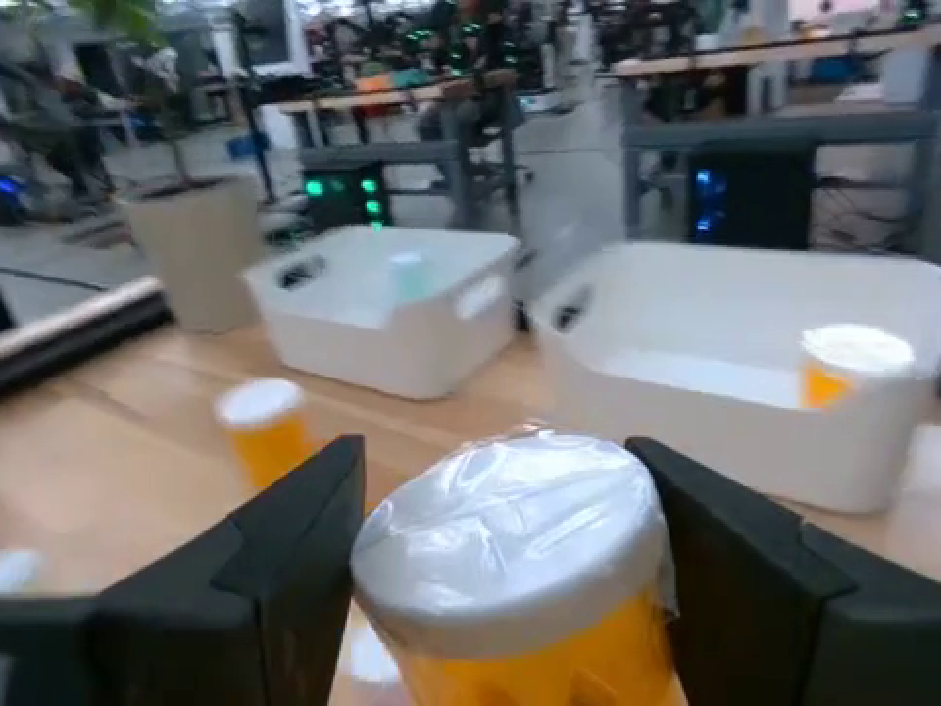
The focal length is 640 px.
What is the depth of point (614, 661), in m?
0.078
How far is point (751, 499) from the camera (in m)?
0.079
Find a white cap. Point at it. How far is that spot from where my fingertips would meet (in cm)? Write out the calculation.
Where the fingertips would meet: pixel (500, 459), depth ≈ 10.9 cm
White cap: pixel (510, 526), depth ≈ 8.5 cm
Forward = object depth − fingertip depth = 8.5 − 10.9 = -2.4 cm
Right of the fingertips ≈ -0.1 cm
Down from the fingertips ≈ 0.5 cm
Distance = √(forward² + right² + down²) = √((-2.4)² + (-0.1)² + 0.5²) = 2.5 cm
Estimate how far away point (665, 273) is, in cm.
43.7
